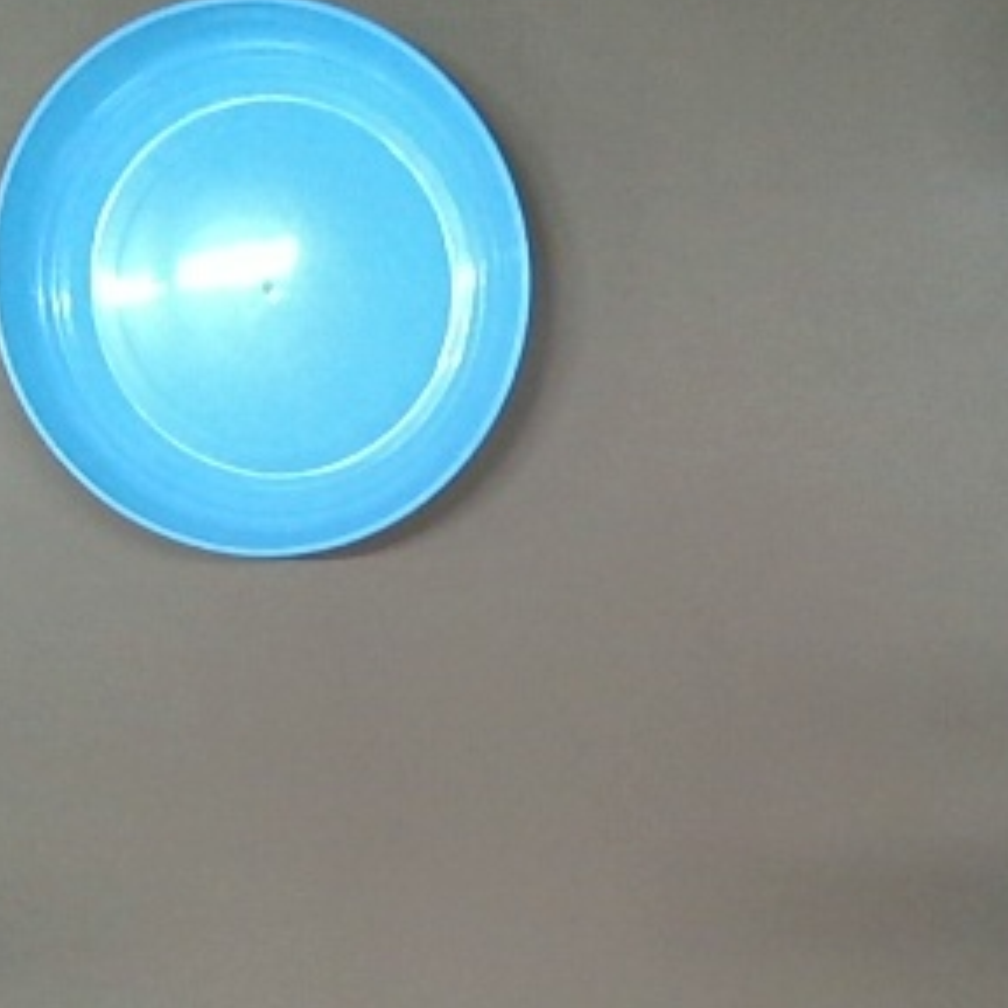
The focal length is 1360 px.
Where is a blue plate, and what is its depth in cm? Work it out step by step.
Location: (260, 250)
Edge pixels: (62, 77), (455, 471)
Size in the image = sqrt((455 - 62)^2 + (471 - 77)^2) = 556 px
Physical size ≈ 19.7 cm
Distance = focal length * physical size / size in the image = 1360 * 19.7 / 556 = 48.2 cm
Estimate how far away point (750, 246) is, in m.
0.505
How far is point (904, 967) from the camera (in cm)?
55.5
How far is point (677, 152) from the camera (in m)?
0.500
